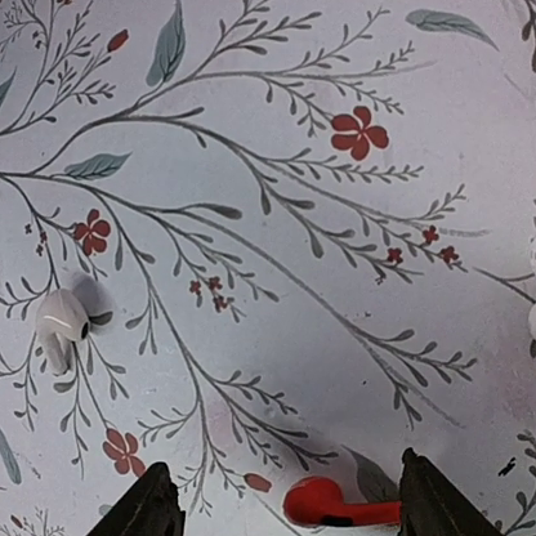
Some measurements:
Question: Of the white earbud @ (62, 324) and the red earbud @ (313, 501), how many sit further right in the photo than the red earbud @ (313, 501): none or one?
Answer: none

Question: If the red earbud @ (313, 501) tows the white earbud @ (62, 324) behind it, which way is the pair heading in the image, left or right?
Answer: right

